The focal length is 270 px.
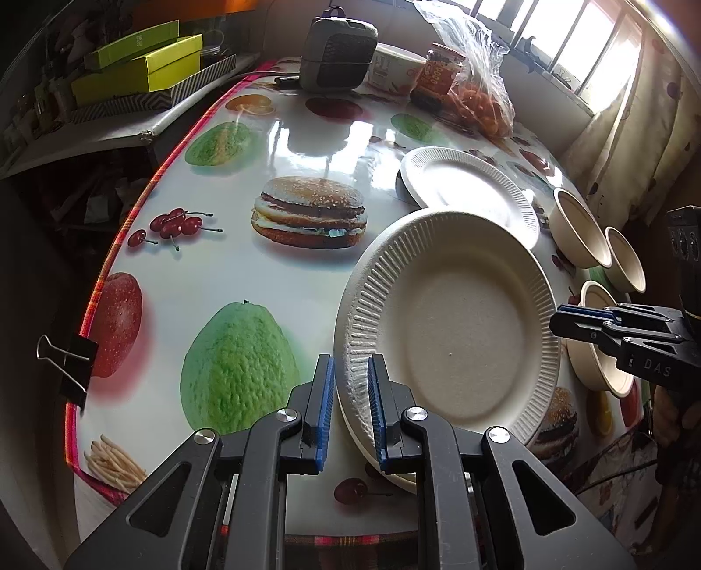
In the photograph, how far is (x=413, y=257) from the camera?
153 millimetres

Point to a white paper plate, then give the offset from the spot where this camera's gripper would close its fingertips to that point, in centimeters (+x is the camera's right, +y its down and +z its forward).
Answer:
(464, 193), offset (13.0, -14.9, 13.8)

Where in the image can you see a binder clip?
(65, 364)

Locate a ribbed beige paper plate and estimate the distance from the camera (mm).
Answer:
(460, 342), 156 mm

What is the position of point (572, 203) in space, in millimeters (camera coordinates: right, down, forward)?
(337, -137, 283)

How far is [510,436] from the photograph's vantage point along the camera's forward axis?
0.208 feet

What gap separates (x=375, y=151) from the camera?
27.6 cm

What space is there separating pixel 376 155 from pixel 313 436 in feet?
0.928

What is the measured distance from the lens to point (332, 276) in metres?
0.190

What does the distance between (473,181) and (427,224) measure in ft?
0.645

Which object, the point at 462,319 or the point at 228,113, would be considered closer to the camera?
the point at 462,319

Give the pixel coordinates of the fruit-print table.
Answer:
(280, 131)

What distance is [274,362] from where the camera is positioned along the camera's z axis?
0.154 meters

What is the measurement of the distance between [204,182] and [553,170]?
655 millimetres

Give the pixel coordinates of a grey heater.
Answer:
(337,48)

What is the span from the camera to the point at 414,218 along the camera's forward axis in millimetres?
148

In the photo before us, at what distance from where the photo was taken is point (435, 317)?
157 mm

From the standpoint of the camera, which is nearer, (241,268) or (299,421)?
(299,421)

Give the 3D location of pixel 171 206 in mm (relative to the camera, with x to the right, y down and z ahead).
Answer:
(-153, -76, 187)

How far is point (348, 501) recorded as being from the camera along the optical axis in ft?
0.404

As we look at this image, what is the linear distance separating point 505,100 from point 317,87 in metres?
0.387
